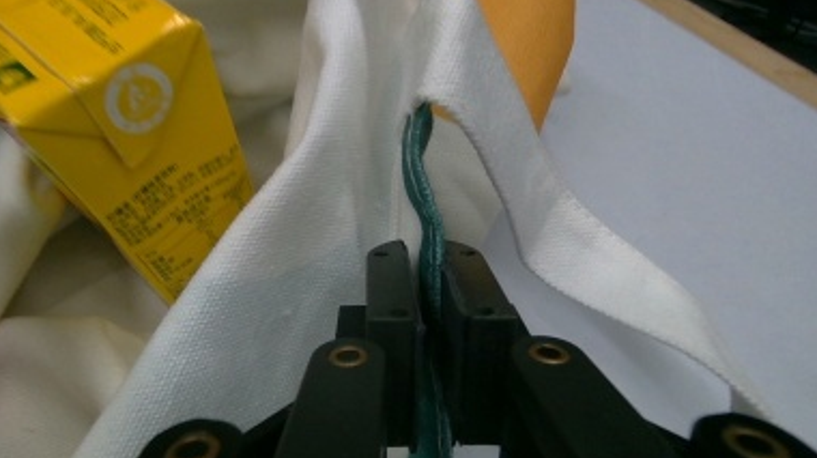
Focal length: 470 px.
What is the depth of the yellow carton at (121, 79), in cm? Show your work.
True size ≈ 3.9 cm
Edge pixels: (39, 156), (190, 17)
Size in the image = √((190 - 39)² + (156 - 17)²) = 205 px
Distance = focal length × true size / size in the image = 470 × 3.9 / 205 = 8.9 cm
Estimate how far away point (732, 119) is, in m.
0.238
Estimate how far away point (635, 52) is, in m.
0.261
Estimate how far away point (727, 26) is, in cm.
29.4
